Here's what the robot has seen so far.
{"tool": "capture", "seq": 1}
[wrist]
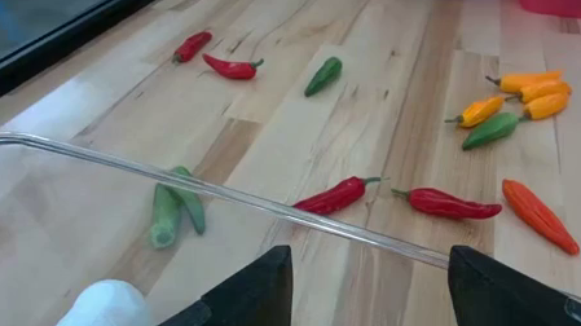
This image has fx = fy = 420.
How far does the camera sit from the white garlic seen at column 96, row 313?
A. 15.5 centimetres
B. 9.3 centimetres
A

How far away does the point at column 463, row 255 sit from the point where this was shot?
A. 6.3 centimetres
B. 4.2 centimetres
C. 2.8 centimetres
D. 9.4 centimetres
D

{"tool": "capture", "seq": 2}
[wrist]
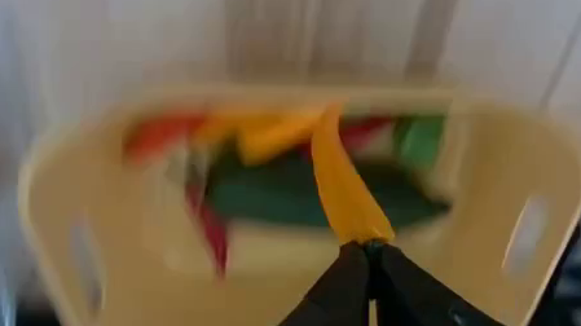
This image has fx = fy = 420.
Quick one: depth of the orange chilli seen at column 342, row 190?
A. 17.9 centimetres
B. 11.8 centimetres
B

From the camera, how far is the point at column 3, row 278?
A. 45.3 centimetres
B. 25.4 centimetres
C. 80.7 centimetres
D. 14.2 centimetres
B

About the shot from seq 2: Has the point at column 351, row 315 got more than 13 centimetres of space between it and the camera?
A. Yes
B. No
B

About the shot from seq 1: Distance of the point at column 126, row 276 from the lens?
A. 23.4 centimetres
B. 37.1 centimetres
A

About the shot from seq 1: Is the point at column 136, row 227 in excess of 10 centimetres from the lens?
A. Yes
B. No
A

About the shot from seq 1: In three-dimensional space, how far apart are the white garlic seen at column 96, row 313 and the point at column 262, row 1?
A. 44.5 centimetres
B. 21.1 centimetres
A

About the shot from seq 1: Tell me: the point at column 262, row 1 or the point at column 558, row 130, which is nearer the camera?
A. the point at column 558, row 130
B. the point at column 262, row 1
A

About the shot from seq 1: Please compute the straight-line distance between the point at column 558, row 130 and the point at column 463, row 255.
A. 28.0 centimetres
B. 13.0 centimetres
A

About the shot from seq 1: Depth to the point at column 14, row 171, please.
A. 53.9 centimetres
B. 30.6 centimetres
B

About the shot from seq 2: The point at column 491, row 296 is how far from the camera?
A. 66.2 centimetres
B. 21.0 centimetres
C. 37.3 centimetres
B

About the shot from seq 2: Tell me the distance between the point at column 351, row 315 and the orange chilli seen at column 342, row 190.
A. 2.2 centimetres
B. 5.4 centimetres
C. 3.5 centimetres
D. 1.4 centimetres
B

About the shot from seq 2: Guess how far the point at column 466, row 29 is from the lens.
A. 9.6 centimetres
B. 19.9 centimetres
B

